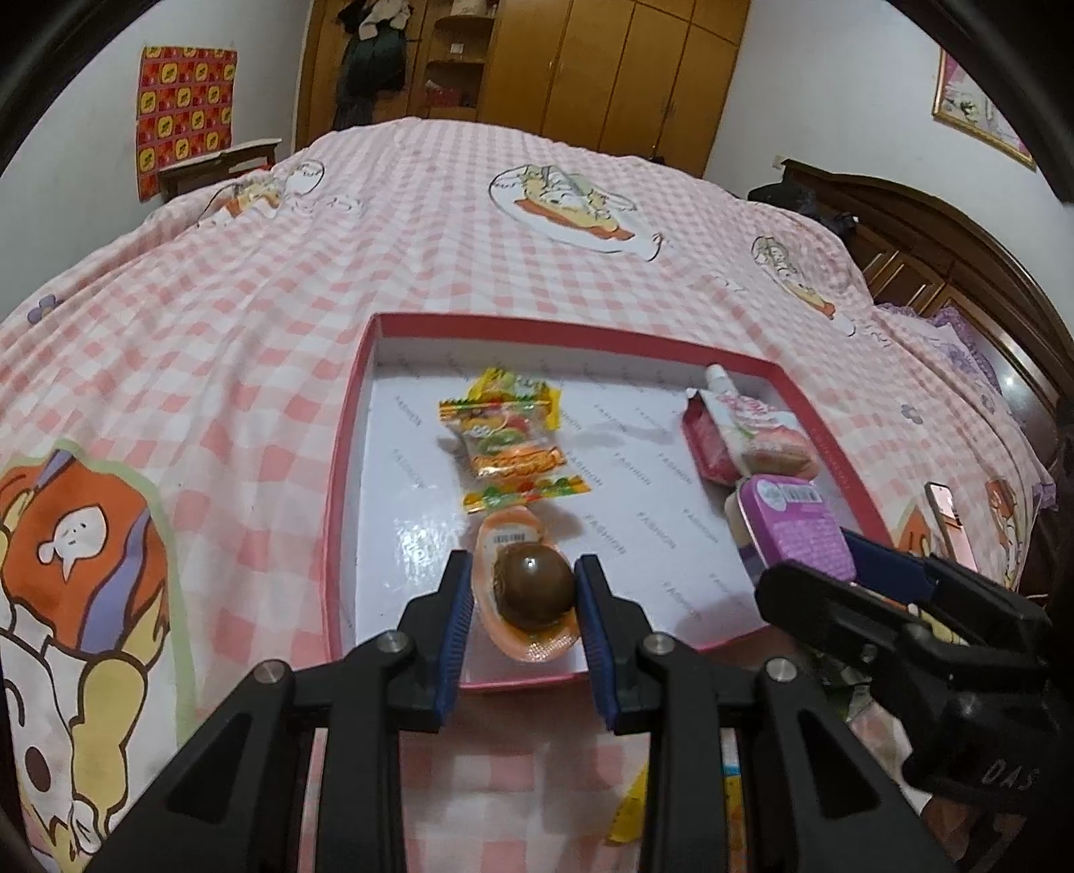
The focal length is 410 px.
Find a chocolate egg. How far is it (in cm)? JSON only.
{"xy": [531, 574], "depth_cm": 10.6}
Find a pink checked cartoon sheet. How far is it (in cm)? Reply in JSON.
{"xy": [173, 380], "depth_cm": 17.2}
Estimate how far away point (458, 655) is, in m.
0.09
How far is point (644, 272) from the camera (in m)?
0.44
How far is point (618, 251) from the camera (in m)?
0.47
